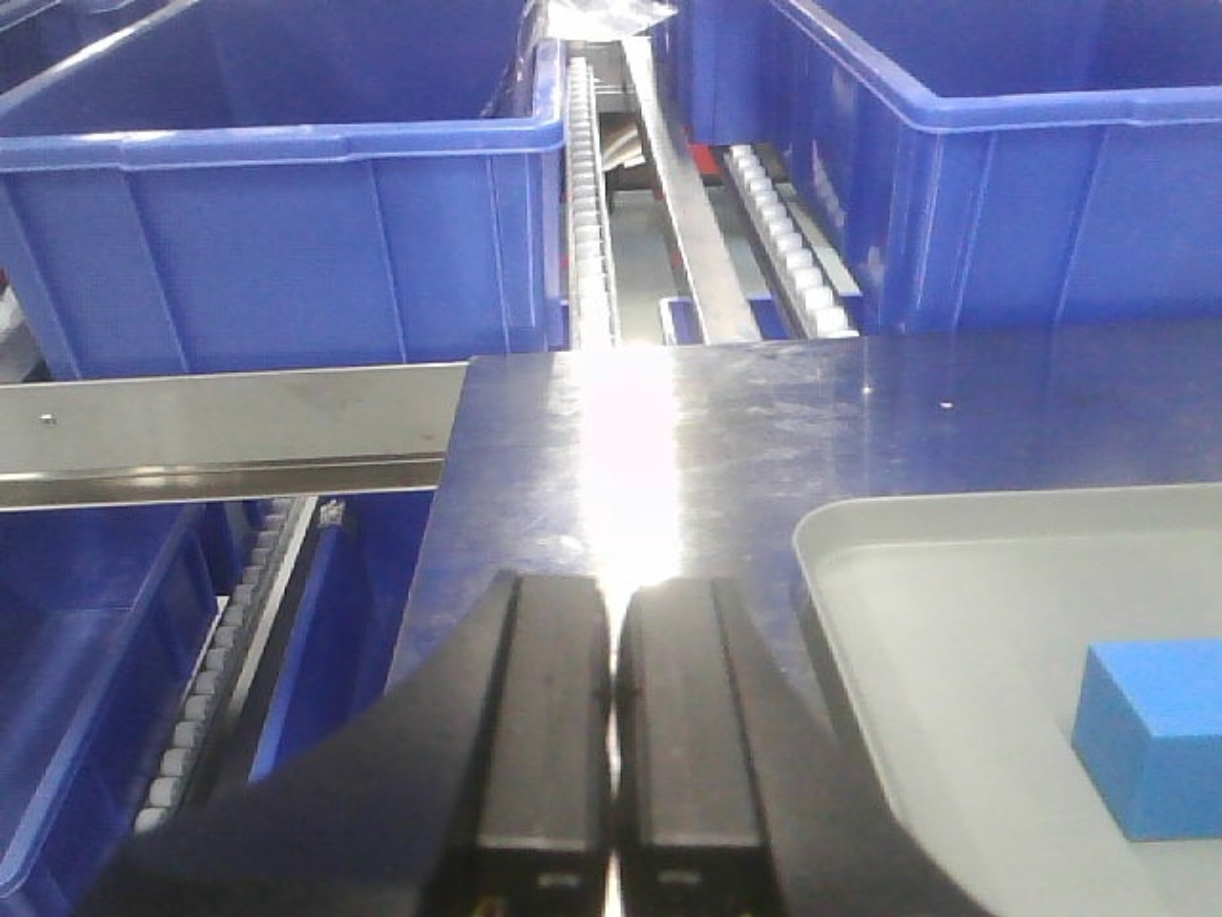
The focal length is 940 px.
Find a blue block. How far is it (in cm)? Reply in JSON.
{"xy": [1158, 736], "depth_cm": 20.6}
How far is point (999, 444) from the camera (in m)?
0.46
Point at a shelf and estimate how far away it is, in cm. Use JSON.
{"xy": [228, 423], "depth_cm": 61.6}
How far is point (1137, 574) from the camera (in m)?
0.35
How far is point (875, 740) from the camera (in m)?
0.28
